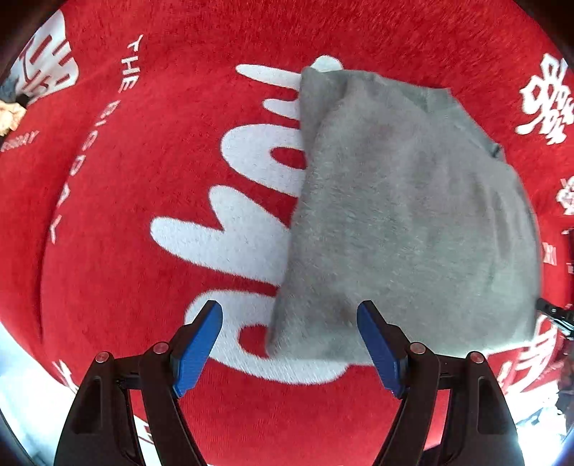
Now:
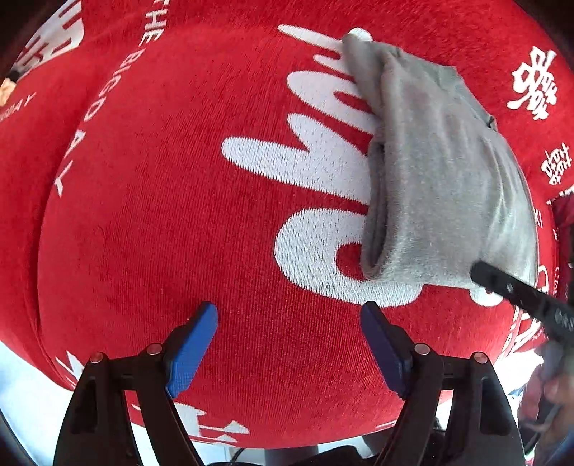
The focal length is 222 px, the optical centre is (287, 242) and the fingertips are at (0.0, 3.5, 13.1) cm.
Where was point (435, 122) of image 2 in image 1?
[393, 165]
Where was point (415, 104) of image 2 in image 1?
[367, 145]
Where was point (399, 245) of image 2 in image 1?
[294, 328]
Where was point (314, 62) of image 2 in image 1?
[262, 110]
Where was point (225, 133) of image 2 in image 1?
[154, 213]
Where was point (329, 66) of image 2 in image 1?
[277, 112]
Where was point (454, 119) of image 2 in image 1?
[432, 157]
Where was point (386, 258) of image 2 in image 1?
[279, 339]
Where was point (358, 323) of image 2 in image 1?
[262, 393]
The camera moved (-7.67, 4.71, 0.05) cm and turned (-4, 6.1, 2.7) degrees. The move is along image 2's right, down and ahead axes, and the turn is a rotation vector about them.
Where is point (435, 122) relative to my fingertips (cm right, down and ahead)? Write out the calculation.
In image 1: (393, 165)
Lens distortion: too large to triangulate
Estimated depth ≈ 15.7 cm
Right of the camera ≈ 14.5 cm
Down from the camera ≈ -11.8 cm
From the fingertips = (right, down, depth) - fingertips = (14.5, -11.8, 15.7) - (0.0, 3.5, 13.1) = (14.5, -15.3, 2.6) cm
Between the fingers? no
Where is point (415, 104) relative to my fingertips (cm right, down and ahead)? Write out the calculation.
In image 1: (367, 145)
Lens distortion: too large to triangulate
Estimated depth ≈ 15.7 cm
Right of the camera ≈ 12.5 cm
Down from the camera ≈ -13.4 cm
From the fingertips = (right, down, depth) - fingertips = (12.5, -13.4, 15.7) - (0.0, 3.5, 13.1) = (12.5, -16.9, 2.6) cm
Between the fingers? no
